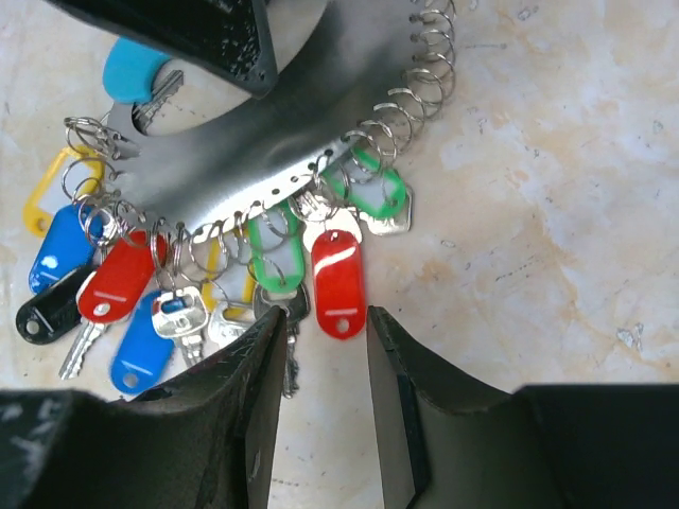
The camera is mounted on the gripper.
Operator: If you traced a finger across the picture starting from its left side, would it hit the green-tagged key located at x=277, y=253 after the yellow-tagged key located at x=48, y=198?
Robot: yes
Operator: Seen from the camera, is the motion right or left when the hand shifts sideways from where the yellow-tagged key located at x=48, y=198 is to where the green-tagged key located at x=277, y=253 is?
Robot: right
